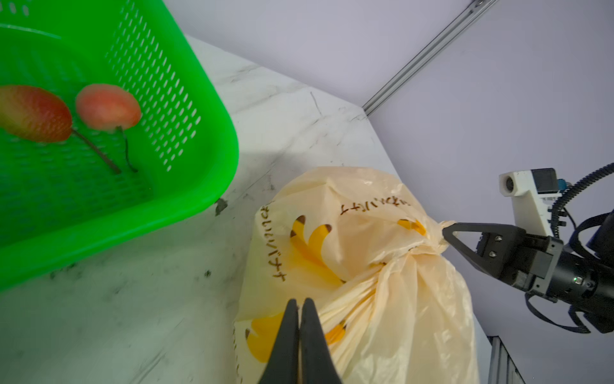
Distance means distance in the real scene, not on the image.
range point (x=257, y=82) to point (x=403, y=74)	50.9 cm
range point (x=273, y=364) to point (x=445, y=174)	71.8 cm
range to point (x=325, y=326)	11.2 cm
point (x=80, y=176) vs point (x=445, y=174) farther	point (x=445, y=174)
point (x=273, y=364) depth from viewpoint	6.2 cm
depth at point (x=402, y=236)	15.9 cm
